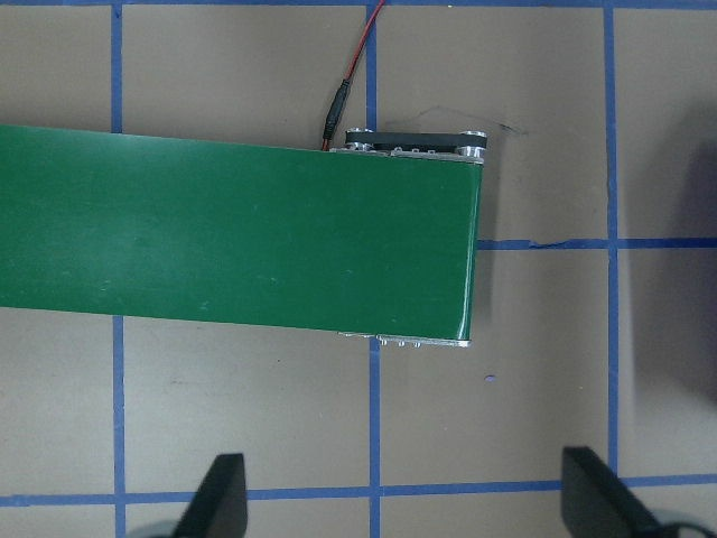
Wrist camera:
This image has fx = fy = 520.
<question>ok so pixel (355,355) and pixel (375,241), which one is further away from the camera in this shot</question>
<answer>Farther: pixel (355,355)</answer>
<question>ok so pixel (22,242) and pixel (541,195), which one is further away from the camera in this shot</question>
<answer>Farther: pixel (541,195)</answer>
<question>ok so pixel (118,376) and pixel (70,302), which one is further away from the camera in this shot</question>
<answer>Farther: pixel (118,376)</answer>
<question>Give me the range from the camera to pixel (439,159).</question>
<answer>I'd say 43.8 centimetres.</answer>
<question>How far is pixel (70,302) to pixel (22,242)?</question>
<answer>The distance is about 6.2 centimetres.</answer>
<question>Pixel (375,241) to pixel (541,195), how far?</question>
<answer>Straight line: 19.1 centimetres.</answer>
